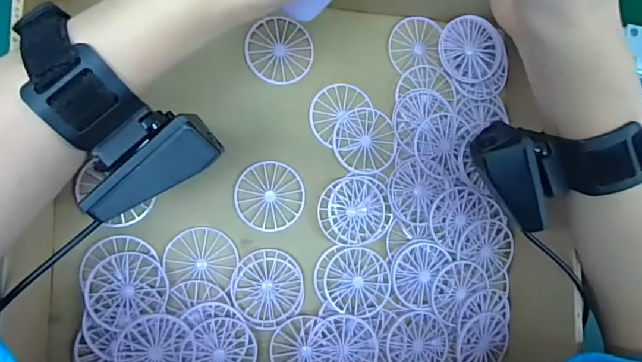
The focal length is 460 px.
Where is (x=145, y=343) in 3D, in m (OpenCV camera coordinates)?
(-0.115, 0.107, 0.305)

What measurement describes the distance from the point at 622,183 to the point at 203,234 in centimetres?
26.0

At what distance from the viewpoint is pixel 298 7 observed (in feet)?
0.861

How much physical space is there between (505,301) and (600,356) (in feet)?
0.327

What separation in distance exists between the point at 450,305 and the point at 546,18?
22.2 centimetres

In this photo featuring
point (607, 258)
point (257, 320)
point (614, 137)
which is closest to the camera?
point (614, 137)

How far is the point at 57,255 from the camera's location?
0.232 meters

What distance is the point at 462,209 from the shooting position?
1.177ft

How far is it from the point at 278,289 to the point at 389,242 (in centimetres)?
9.1

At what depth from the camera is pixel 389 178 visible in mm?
354

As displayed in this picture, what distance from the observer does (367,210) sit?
35.1 cm

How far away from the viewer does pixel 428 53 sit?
368mm

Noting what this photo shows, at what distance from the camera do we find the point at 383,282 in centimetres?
35.1

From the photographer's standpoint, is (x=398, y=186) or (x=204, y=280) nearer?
(x=204, y=280)

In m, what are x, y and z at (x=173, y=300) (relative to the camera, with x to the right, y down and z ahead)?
(-0.101, 0.082, 0.317)

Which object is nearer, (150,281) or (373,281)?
(150,281)

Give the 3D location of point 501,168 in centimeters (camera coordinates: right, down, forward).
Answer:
(10.5, -0.7, 26.9)

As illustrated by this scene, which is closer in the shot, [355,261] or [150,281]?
[150,281]

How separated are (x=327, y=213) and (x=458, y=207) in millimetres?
102

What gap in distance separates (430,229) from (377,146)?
7.6cm

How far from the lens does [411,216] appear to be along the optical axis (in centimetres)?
35.5

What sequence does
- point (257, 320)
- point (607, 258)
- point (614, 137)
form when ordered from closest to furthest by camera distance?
point (614, 137)
point (607, 258)
point (257, 320)

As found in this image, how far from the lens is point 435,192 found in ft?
1.182
